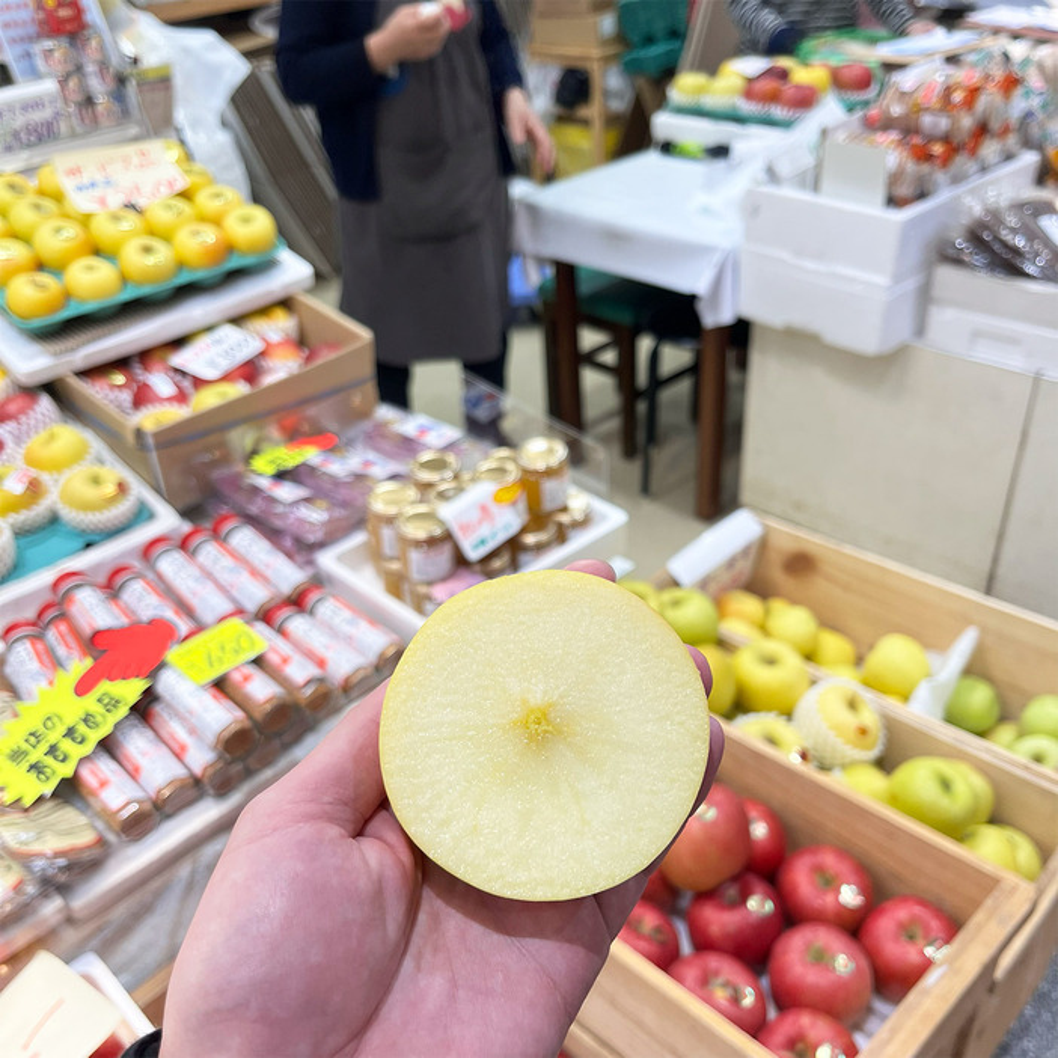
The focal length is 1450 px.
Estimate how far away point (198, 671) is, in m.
1.364
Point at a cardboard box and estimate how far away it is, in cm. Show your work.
Pixel: (222, 424)
Endpoints: (116, 451), (373, 357)
Size in pixels = sqrt((373 - 116)^2 + (451 - 357)^2) = 274 px
True size: about 32.6 cm
Distance from the camera = focal length * true size / size in pixels = 1450 * 32.6 / 274 = 172.5 cm
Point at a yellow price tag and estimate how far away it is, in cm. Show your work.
Pixel: (216, 651)
Endpoints: (174, 666), (259, 636)
Size in pixels = sqrt((259 - 174)^2 + (666 - 636)^2) = 90 px
True size: about 8.7 cm
Distance from the camera = focal length * true size / size in pixels = 1450 * 8.7 / 90 = 140.2 cm
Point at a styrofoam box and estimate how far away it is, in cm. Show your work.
Pixel: (401, 617)
Endpoints: (332, 590), (624, 532)
Size in pixels = sqrt((624 - 332)^2 + (590 - 532)^2) = 298 px
True size: about 33.1 cm
Distance from the camera = focal length * true size / size in pixels = 1450 * 33.1 / 298 = 161.1 cm
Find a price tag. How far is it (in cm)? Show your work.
Pixel: (118, 175)
Endpoints: (59, 180), (186, 174)
Size in pixels = sqrt((186 - 59)^2 + (180 - 174)^2) = 127 px
True size: about 16.7 cm
Distance from the camera = focal length * true size / size in pixels = 1450 * 16.7 / 127 = 190.7 cm
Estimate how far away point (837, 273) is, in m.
2.038
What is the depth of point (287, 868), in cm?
106.5
